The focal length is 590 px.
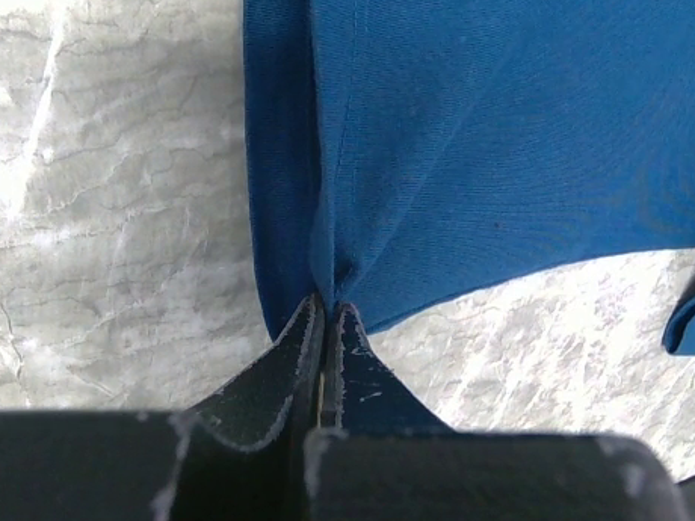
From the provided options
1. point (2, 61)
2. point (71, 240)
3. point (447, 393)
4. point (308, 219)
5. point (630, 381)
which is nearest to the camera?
point (2, 61)

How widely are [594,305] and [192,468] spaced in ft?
0.831

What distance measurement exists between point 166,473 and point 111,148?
136 mm

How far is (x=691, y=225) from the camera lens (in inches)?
10.56

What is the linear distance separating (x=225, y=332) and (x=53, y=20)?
0.322 ft

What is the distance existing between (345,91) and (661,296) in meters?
0.199

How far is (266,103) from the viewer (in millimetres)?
165

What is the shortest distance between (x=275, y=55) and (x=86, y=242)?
7.2 centimetres

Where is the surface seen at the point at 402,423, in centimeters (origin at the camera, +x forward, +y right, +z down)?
(8.0, 0.7, 2.2)

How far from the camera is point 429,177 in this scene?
0.197m

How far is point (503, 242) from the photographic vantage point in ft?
0.726

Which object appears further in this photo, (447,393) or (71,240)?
(447,393)

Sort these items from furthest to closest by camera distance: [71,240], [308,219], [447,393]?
[447,393] > [308,219] > [71,240]

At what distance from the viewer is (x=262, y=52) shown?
16.0 cm

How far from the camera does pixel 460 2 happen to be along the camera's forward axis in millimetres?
177

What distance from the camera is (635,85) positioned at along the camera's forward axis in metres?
0.224

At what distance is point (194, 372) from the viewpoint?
0.612ft

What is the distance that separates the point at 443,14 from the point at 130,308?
128 mm

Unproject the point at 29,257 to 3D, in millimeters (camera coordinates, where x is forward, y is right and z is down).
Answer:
(154, -83, -1)

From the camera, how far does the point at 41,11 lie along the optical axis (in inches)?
5.39

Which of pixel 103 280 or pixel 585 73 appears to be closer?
pixel 103 280

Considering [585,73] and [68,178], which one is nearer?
[68,178]

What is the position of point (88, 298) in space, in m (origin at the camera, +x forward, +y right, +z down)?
(0.164, -0.072, 0.010)
